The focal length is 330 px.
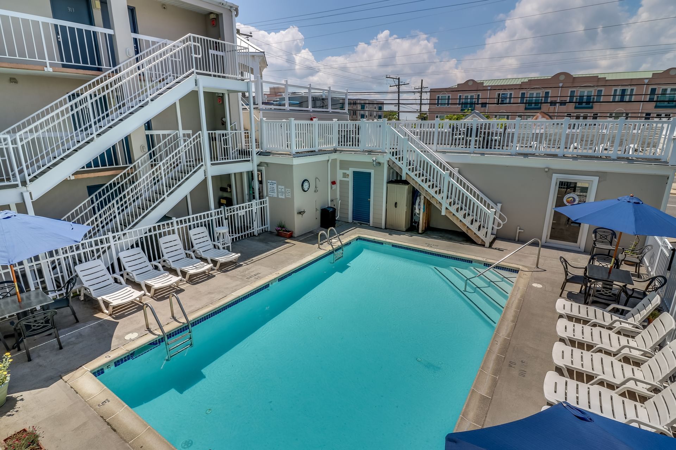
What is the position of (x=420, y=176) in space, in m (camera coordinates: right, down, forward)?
(2.92, -1.72, 11.73)

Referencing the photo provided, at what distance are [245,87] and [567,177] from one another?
1059 cm

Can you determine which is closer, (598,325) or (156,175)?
(598,325)

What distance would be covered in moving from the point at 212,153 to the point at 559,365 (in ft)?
35.4

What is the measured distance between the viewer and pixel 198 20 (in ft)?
39.5

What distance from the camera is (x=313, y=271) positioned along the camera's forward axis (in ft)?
31.6

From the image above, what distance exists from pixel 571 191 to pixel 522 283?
14.0 ft

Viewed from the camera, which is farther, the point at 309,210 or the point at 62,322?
the point at 309,210

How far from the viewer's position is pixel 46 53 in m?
7.70

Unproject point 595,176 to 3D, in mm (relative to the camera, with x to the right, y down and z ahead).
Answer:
(7535, -1414, 9695)

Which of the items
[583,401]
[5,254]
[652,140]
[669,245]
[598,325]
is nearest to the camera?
[583,401]

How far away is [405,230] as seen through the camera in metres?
12.3

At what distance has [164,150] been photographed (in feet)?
34.3

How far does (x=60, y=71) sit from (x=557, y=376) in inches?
486

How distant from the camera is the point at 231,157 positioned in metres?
11.4

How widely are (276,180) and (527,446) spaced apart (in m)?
10.5

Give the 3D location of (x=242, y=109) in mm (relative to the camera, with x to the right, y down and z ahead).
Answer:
(-3987, -4841, 13891)

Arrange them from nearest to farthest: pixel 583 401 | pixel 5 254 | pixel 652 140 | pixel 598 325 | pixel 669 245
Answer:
pixel 583 401 < pixel 5 254 < pixel 598 325 < pixel 669 245 < pixel 652 140

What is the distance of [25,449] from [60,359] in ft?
6.47

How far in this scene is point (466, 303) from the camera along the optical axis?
8023 mm

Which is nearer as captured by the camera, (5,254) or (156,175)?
(5,254)

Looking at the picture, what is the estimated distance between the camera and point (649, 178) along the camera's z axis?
30.0ft

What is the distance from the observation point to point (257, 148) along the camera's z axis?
1198 centimetres
